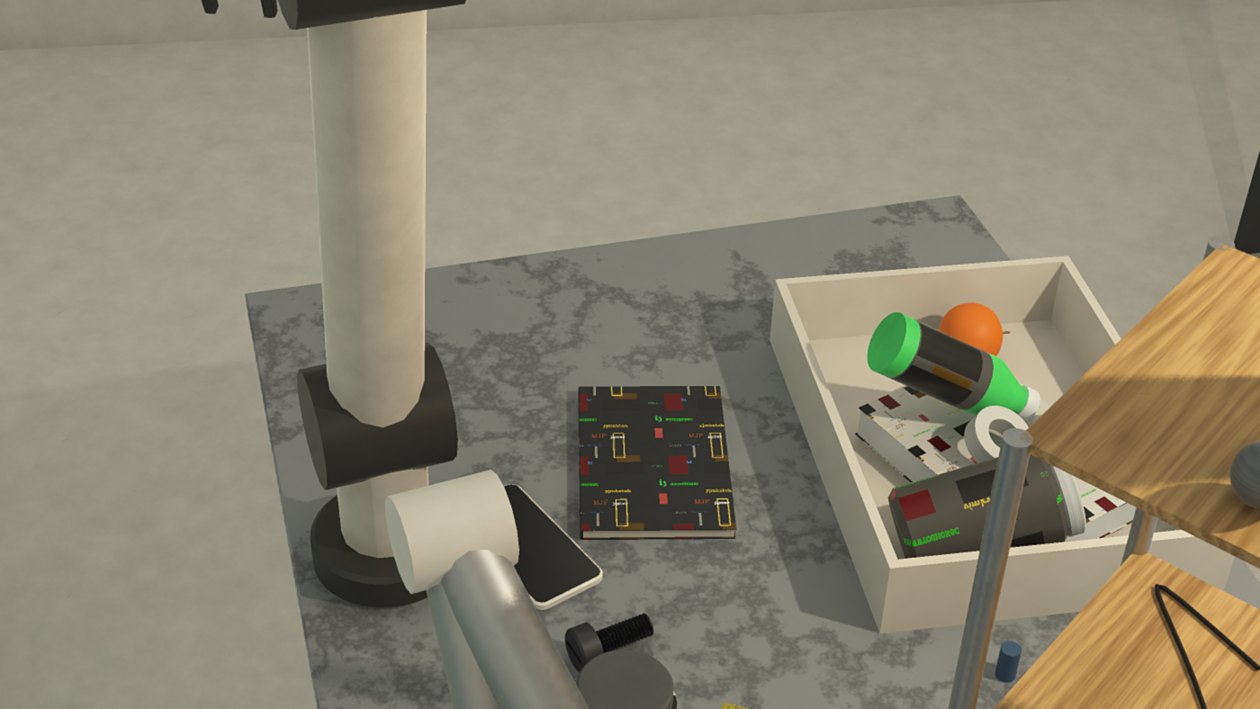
(1) Camera distance of the book @ (653, 463)?
Solution: Depth: 1.58 m.
(2) Camera-to-point (232, 631) range?
Solution: About 2.48 m from the camera.
(3) Tell me the distance between the camera and the bolt @ (604, 639).
Solution: Roughly 1.39 m.
(4) What's the camera depth reading for the bottle @ (946, 368)?
Solution: It's roughly 1.53 m from the lens.
